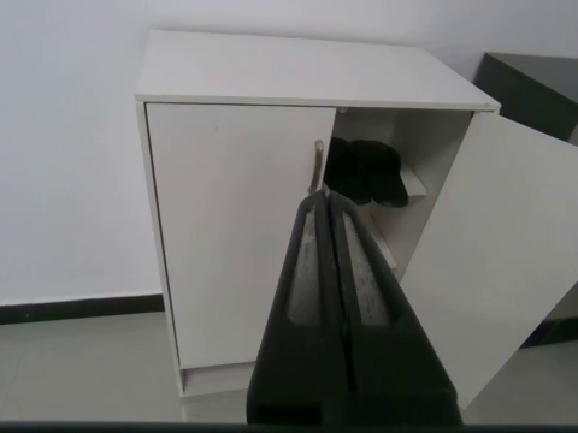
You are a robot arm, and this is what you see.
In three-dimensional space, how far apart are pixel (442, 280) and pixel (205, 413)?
approximately 591 millimeters
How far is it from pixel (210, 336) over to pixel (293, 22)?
approximately 578 millimeters
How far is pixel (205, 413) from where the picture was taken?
approximately 873 millimeters
